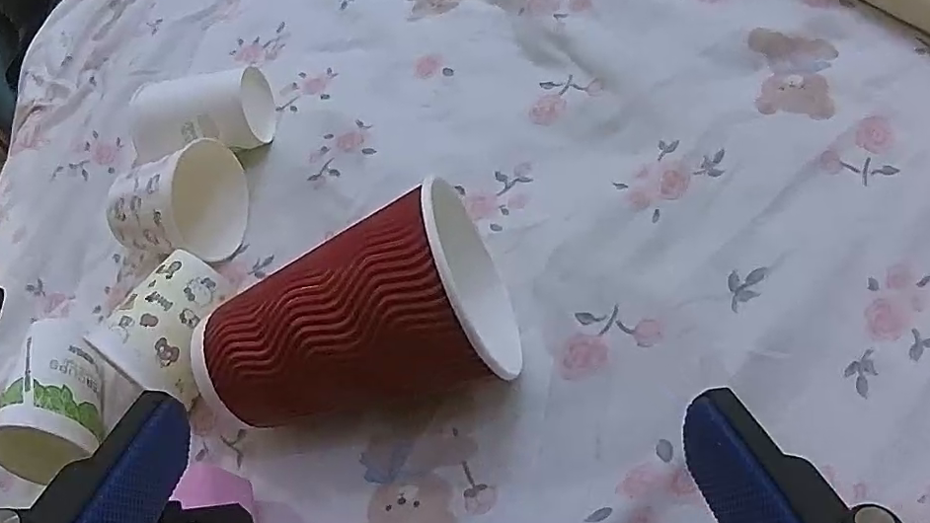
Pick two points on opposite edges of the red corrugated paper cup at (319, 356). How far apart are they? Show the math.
Real size ≈ 13.8 cm
Opposite edges: (219, 407), (494, 267)
Size in the image = √((494 − 219)² + (407 − 267)²) = 309 px
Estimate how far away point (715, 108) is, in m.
0.282
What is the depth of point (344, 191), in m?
0.349
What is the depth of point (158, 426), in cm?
9.9
